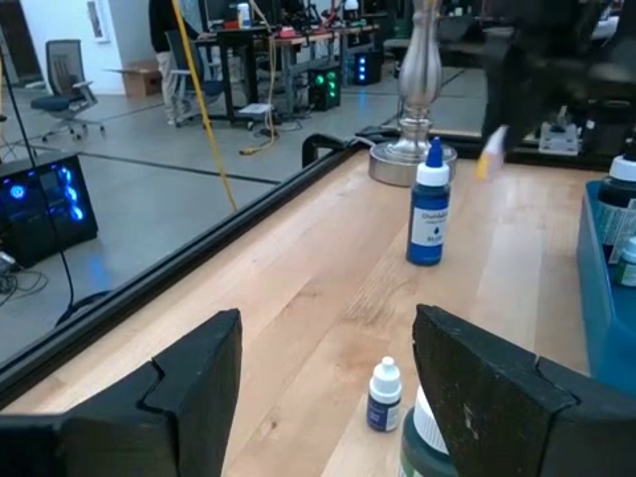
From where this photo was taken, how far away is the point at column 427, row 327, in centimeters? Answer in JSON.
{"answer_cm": 9.8}
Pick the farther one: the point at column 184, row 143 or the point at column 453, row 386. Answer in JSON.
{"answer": "point at column 184, row 143"}
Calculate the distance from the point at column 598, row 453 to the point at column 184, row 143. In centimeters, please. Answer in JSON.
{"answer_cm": 334.5}
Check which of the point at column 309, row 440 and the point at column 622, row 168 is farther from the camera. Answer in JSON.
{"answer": "point at column 622, row 168"}
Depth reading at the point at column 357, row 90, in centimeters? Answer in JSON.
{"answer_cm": 439.0}
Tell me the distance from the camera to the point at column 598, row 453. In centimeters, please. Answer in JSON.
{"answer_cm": 5.3}
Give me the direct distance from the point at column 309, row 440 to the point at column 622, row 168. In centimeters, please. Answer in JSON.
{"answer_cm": 34.3}
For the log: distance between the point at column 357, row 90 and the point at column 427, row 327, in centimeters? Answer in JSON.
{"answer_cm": 456.5}
